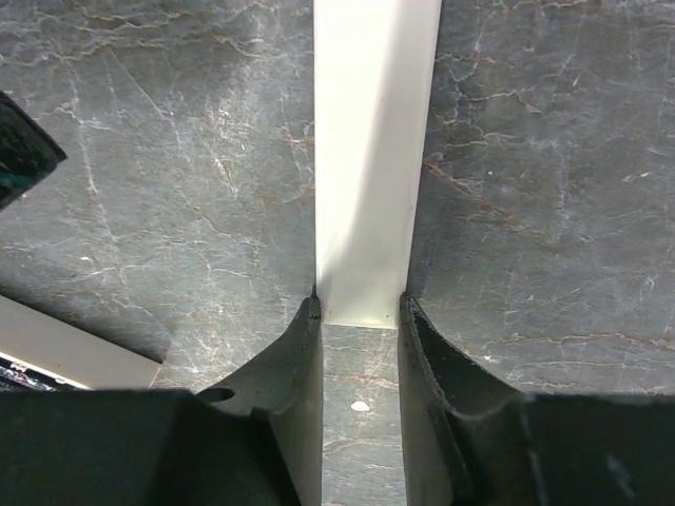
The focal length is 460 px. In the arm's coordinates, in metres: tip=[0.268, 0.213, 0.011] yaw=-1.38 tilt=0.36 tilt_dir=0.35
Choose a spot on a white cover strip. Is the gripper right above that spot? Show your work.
White cover strip: at (374, 34)
Where the gripper would land: (364, 301)
Error right in the image ≈ 0.002 m
Error up in the image ≈ 0.081 m
Image right, in the arm's axes = (cos(yaw), sin(yaw)) = (cos(-1.38), sin(-1.38)) = (0.190, -0.982)
Image up, in the arm's axes = (-sin(yaw), cos(yaw)) = (0.982, 0.190)
Move = error right × image right + error up × image up = 0.002 × (0.190, -0.982) + 0.081 × (0.982, 0.190) = (0.080, 0.013) m
New position = tip + move = (0.268, 0.213) + (0.080, 0.013) = (0.348, 0.226) m
Distance to move = √(0.080² + 0.013²) = 0.081 m
Lined up (within 0.02 m)? 0.081 ≥ 0.02, so no
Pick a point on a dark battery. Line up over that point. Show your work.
Dark battery: at (30, 378)
Where the gripper would land: (364, 301)
Error right in the image ≈ -0.111 m
Error up in the image ≈ -0.021 m
Image right, in the arm's axes = (cos(yaw), sin(yaw)) = (cos(-1.38), sin(-1.38)) = (0.190, -0.982)
Image up, in the arm's axes = (-sin(yaw), cos(yaw)) = (0.982, 0.190)
Move = error right × image right + error up × image up = -0.111 × (0.190, -0.982) + (-0.021) × (0.982, 0.190) = (-0.042, 0.105) m
New position = tip + move = (0.268, 0.213) + (-0.042, 0.105) = (0.226, 0.318) m
Distance to move = √((-0.042)² + 0.105²) = 0.113 m
Lined up before moving (within 0.02 m)? 0.113 ≥ 0.02, so no
